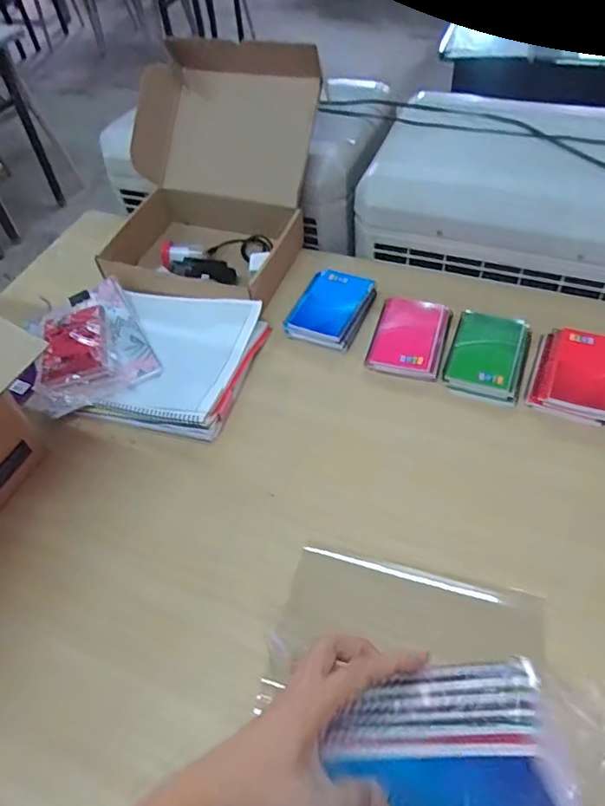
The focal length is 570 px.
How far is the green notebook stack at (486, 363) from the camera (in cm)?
76.9
